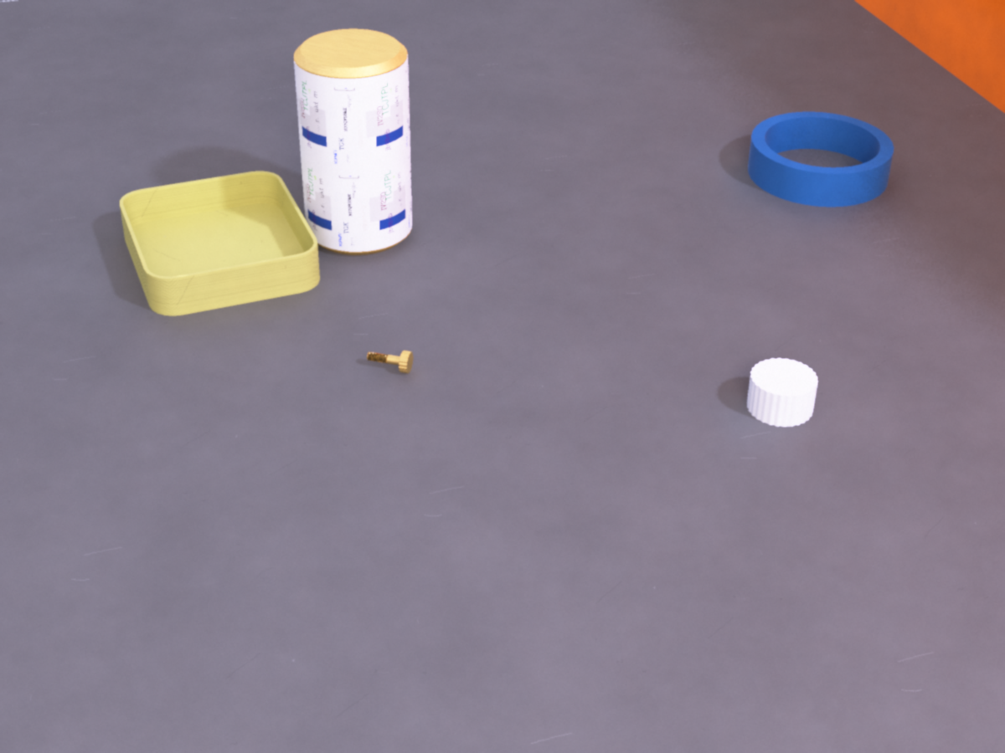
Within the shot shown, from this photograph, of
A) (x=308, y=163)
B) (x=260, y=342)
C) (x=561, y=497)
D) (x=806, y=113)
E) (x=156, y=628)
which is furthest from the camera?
(x=806, y=113)

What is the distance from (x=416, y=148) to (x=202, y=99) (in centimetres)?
17.7

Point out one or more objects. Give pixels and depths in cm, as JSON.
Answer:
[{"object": "can", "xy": [354, 140], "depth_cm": 87.0}]

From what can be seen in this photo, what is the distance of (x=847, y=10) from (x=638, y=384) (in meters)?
0.591

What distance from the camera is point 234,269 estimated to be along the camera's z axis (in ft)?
2.811

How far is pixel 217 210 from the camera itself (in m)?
0.957

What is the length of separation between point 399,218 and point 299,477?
0.755 feet

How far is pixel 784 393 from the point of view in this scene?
77.0 cm

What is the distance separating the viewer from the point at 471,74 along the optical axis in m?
1.145

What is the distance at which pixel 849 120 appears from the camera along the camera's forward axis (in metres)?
1.028

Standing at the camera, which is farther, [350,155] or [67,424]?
[350,155]

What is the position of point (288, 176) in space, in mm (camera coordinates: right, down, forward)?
(-143, -134, 1003)

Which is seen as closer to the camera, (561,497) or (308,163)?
(561,497)

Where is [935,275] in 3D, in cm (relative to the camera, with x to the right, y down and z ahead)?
(26.1, -6.1, 90.7)

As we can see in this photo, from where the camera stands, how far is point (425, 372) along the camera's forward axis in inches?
32.11

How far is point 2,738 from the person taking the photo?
601mm

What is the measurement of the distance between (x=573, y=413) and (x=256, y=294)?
8.25 inches

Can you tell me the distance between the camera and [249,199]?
0.962 meters
